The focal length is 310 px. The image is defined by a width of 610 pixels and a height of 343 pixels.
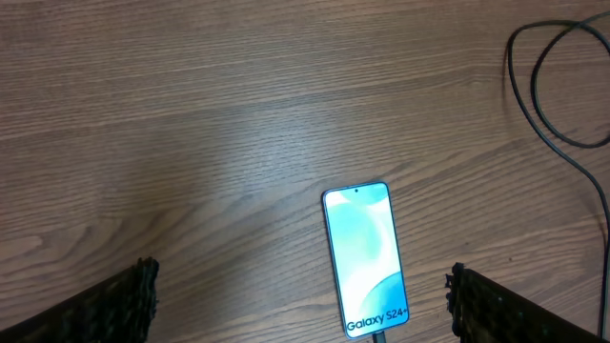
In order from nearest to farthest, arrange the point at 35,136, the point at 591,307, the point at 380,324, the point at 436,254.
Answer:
the point at 35,136, the point at 380,324, the point at 436,254, the point at 591,307

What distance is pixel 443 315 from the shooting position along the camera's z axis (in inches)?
13.81

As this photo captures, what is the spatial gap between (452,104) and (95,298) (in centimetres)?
38.7

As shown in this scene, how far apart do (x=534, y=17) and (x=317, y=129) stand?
337 millimetres

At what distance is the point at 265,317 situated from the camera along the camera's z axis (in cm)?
30.5

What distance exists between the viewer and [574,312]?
1.289 feet

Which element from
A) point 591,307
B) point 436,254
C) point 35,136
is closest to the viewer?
point 35,136

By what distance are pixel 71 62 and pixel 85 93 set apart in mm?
31

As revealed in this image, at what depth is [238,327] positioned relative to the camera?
0.299 m

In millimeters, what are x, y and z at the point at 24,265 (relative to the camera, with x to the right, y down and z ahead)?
(-240, 80, 262)

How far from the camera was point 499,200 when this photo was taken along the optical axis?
1.234ft

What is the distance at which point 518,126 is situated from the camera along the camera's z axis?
1.275 feet

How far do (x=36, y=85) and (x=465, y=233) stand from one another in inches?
18.13

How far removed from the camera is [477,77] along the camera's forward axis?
37.8 centimetres

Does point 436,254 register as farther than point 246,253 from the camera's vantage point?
Yes

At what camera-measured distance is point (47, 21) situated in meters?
0.275

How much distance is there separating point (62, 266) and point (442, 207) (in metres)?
0.384

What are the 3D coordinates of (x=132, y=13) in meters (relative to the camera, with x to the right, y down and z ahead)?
(-0.165, -0.150, 0.291)

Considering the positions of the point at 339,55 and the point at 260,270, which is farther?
the point at 339,55

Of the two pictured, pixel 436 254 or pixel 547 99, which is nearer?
pixel 436 254

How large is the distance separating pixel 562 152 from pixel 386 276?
0.897 ft

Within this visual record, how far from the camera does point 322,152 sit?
32.7cm

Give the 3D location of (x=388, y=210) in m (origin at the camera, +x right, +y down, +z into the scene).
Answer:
(0.088, 0.041, 0.332)
